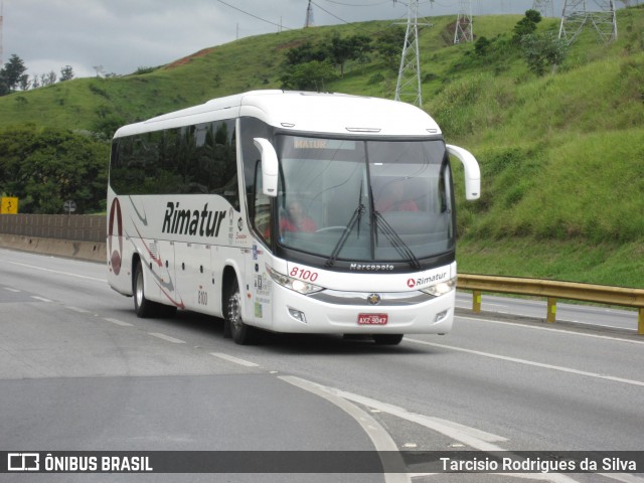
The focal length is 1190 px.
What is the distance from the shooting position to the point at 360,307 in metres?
14.3

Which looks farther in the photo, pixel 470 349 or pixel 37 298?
pixel 37 298

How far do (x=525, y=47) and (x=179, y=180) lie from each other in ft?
161

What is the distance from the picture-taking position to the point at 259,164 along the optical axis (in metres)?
15.0

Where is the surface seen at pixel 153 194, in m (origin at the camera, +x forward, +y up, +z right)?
(19.92, 0.79, -2.83)

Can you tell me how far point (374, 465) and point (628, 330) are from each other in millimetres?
12336

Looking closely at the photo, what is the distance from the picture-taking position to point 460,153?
1555 cm

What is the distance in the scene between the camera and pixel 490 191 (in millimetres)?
46000

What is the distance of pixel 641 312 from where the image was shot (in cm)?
1827

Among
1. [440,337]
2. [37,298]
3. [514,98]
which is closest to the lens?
[440,337]

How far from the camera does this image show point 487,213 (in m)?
44.5

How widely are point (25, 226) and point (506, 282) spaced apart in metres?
47.5

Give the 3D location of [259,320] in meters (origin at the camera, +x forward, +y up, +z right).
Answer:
(14.73, -0.98, -0.78)

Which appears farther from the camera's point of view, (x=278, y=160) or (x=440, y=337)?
(x=440, y=337)

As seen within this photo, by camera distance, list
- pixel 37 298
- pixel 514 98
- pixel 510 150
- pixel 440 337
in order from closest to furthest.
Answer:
1. pixel 440 337
2. pixel 37 298
3. pixel 510 150
4. pixel 514 98

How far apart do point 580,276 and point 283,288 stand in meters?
20.9

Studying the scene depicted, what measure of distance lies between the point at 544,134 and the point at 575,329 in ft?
103

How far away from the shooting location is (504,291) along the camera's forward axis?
2108 centimetres

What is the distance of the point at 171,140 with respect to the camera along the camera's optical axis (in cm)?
1917

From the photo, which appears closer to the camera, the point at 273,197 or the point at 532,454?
the point at 532,454

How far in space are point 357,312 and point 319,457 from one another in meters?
6.36

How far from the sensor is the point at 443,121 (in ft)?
193

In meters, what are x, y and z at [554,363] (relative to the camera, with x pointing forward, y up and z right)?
(14.01, -1.45, 2.75)
